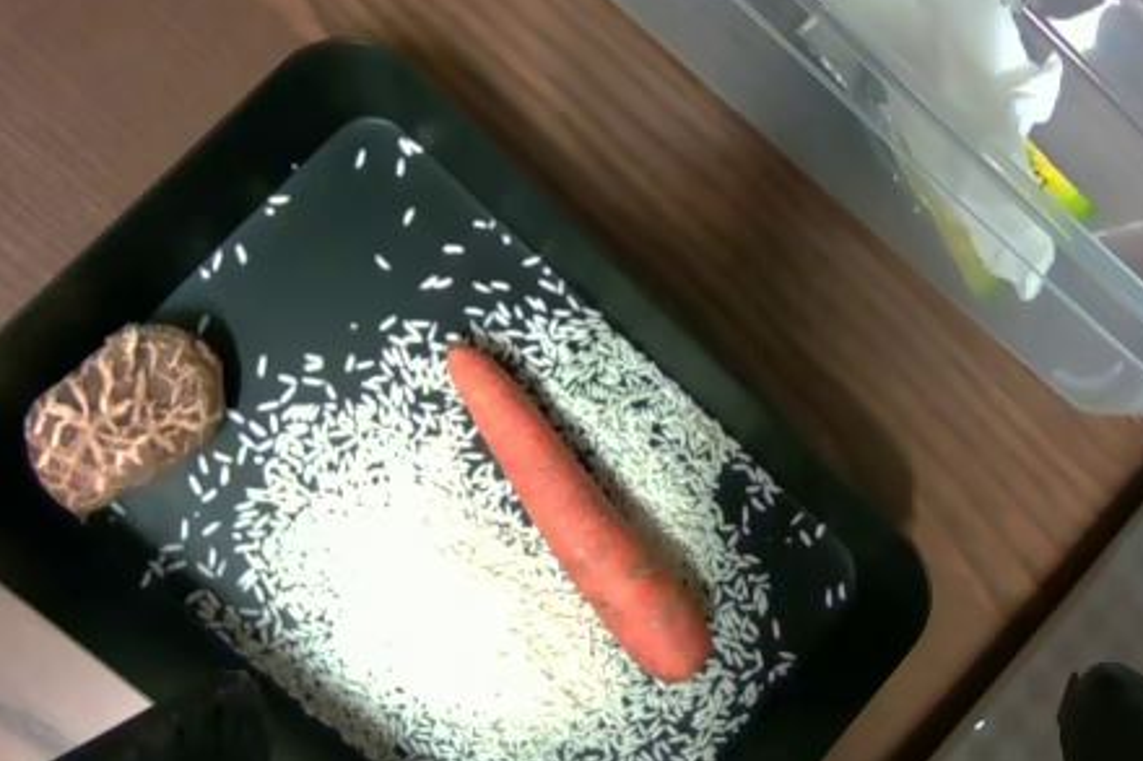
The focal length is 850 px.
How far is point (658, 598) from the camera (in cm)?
27.9
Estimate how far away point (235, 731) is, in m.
0.09
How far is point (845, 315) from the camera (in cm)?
32.6
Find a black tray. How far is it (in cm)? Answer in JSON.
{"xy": [66, 559], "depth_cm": 26.6}
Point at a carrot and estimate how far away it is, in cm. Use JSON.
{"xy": [624, 580], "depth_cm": 27.7}
